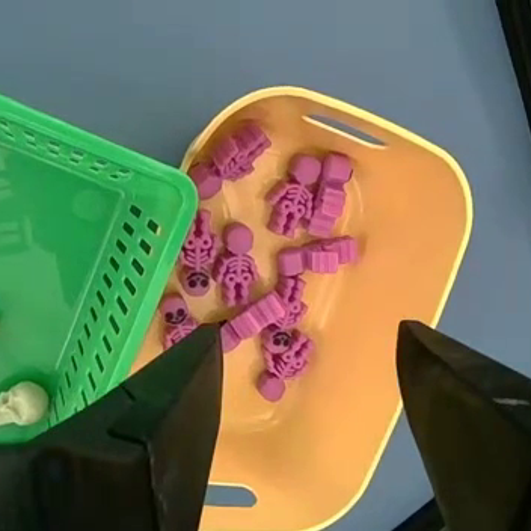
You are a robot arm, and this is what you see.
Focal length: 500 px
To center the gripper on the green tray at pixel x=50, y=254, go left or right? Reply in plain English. To reach the green tray at pixel x=50, y=254, the hand has to go left.
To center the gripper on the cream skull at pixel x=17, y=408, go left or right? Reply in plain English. To reach the cream skull at pixel x=17, y=408, the hand has to go left.
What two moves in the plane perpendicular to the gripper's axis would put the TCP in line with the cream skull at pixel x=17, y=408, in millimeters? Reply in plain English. To line the gripper up with the cream skull at pixel x=17, y=408 in its own frame, it should move 101 millimeters to the left and 56 millimeters down.
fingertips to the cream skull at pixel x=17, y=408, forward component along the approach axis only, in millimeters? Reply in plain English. Along where the gripper points, the separation between its tips and the cream skull at pixel x=17, y=408 is 57 millimeters.
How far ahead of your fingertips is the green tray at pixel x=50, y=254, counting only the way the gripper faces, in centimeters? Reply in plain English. Counting only the direction the gripper points, the green tray at pixel x=50, y=254 is ahead of the jaw tips by 8.0 centimeters.
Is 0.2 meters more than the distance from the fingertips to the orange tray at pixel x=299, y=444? yes
